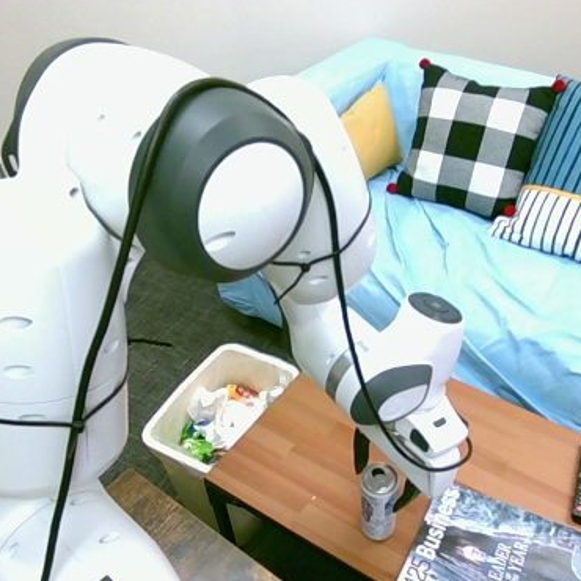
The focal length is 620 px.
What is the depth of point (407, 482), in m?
0.86
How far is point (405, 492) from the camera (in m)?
0.87
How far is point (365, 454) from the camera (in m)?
0.93
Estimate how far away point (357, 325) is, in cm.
71.8
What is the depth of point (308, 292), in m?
0.51
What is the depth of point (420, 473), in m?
0.82
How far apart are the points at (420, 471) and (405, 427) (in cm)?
7.5
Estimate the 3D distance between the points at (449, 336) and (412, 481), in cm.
24.1
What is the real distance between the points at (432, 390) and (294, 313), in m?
0.20
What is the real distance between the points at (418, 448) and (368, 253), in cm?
35.1
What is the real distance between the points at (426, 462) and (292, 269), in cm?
40.7
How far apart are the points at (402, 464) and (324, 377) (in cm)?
20.9
